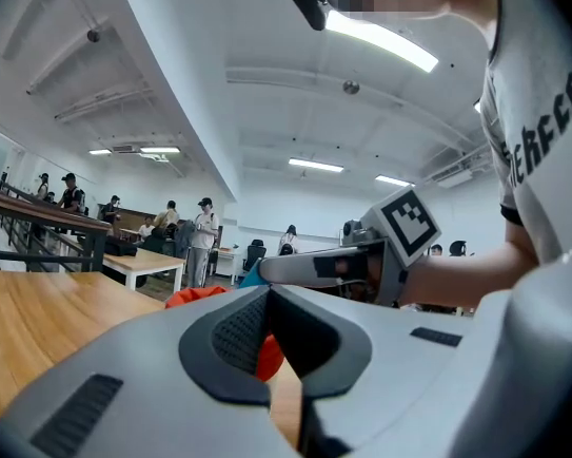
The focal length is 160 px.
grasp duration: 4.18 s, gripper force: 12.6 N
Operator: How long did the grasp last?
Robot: The grasp lasted 4.18 seconds.
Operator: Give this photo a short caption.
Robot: Gripper's view of a busy indoor workspace
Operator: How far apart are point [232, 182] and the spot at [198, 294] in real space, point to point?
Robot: approx. 329 cm
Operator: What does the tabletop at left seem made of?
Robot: Wood or wood laminate
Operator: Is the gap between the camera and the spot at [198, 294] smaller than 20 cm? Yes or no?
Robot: no
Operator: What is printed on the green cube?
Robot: The cube is white, with a black-and-white marker.
